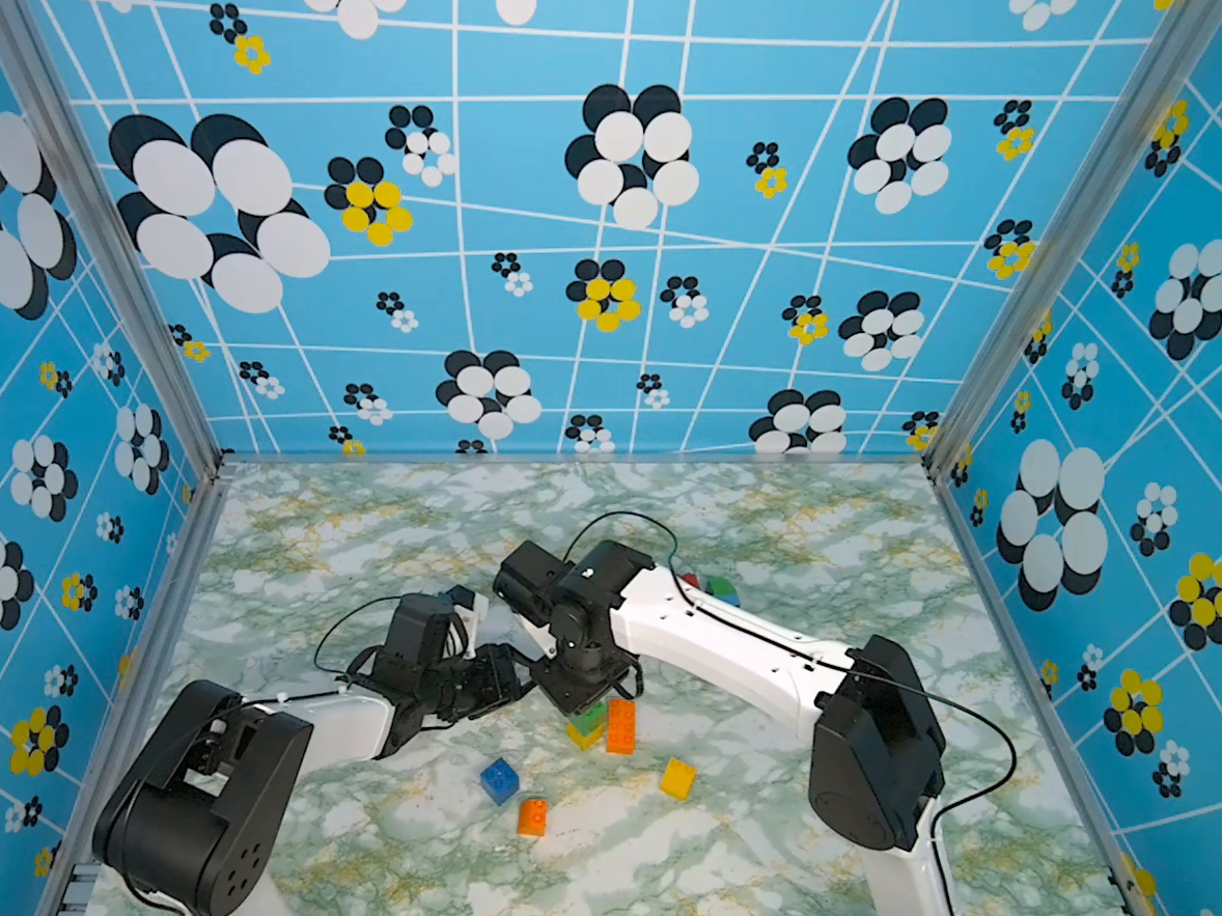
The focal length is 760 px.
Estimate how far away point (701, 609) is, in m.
0.587
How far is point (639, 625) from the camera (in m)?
0.603
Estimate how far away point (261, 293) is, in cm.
104.1
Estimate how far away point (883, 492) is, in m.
1.184
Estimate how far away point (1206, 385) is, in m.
0.785
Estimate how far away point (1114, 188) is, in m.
0.885
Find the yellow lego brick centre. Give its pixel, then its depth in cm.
(679, 778), 88.4 cm
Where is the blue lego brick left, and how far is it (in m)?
(499, 781), 0.860 m
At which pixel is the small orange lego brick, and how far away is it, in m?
(534, 815), 0.849 m
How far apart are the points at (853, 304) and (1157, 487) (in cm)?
42.0
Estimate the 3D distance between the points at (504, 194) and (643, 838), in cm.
78.2
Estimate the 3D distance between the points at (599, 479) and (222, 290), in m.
0.606
